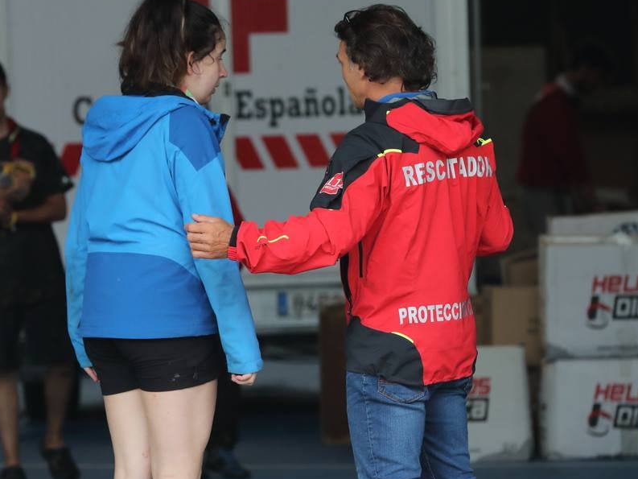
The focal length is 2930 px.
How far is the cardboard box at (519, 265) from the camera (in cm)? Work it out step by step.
Edge pixels: (500, 267), (538, 267)
Real size ≈ 18.0 cm
Size in the image = 538 − 500 = 38 px
Distance from the camera = focal length × real size / size in the image = 2930 × 18.0 / 38 = 1387.9 cm
